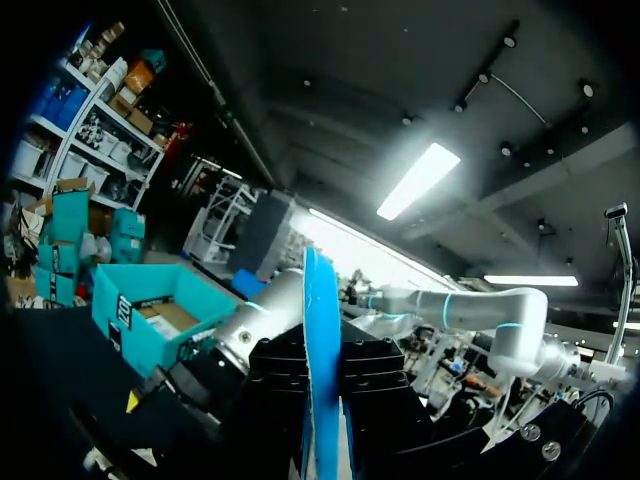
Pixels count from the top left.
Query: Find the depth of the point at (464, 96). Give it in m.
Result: Approx. 1.28 metres.
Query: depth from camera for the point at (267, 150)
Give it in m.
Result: Approx. 3.67 metres.
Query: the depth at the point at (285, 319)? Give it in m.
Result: Approx. 0.30 metres.
